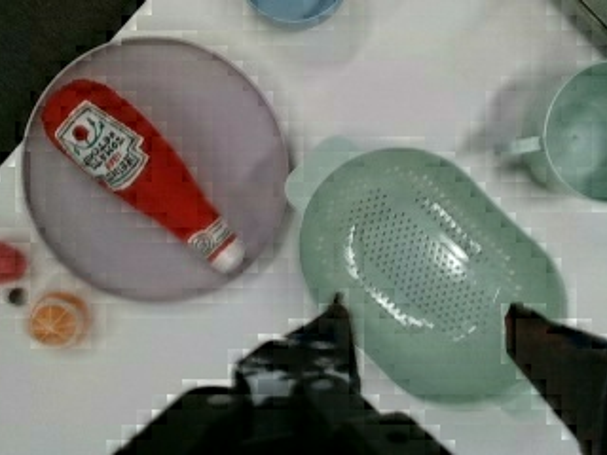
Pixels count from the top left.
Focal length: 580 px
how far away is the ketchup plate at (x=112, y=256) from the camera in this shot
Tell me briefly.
The ketchup plate at (x=112, y=256) is at a depth of 57.0cm.
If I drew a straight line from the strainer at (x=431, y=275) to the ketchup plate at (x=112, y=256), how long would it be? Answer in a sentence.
The straight-line distance between the strainer at (x=431, y=275) and the ketchup plate at (x=112, y=256) is 30.2cm.
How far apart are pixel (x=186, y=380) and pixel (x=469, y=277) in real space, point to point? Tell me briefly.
As the crow flies, pixel (x=186, y=380) to pixel (x=469, y=277) is 28.8cm.
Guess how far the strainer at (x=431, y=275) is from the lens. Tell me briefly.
The camera depth at the strainer at (x=431, y=275) is 52.1cm.
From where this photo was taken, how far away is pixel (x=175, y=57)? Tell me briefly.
Judging by eye, pixel (x=175, y=57) is 57.2cm from the camera.
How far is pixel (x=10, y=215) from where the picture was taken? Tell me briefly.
The range from the camera to pixel (x=10, y=215) is 58.5cm.
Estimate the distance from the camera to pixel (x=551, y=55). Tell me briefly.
The estimated depth of pixel (x=551, y=55) from the camera is 58.0cm.
